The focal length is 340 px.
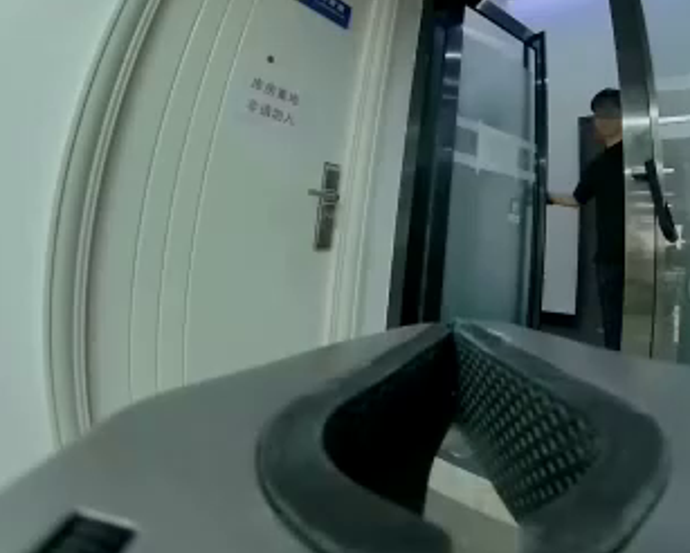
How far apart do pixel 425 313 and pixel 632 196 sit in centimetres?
98.0

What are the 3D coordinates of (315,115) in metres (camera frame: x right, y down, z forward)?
(-0.133, -0.589, 1.201)

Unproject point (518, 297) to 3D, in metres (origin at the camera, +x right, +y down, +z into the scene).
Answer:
(0.815, 0.142, 1.540)

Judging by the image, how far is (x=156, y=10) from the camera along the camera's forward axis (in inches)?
30.65

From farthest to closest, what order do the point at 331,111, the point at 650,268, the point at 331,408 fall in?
the point at 331,111 > the point at 650,268 > the point at 331,408

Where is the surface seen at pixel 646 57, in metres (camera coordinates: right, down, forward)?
(1.000, -0.682, 0.671)

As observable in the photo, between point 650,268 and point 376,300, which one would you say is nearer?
point 650,268

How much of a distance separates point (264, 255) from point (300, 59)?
2.355ft

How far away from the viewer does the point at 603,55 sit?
104.8 centimetres

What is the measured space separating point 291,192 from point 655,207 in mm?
1215

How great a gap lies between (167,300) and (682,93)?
69.53 inches

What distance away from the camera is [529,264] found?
1.50 metres

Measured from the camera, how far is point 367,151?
1.32 metres

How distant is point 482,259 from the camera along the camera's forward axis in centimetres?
144.3

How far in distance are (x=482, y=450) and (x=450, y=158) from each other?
4.827 ft

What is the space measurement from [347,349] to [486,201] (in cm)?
146.5

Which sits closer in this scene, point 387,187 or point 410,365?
point 410,365

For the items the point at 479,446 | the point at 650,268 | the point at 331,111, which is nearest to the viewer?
the point at 479,446

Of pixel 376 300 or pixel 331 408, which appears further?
pixel 376 300

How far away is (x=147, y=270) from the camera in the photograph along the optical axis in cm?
99.5

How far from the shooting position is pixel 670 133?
68.8cm

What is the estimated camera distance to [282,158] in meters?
1.17

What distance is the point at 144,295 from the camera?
1005 mm
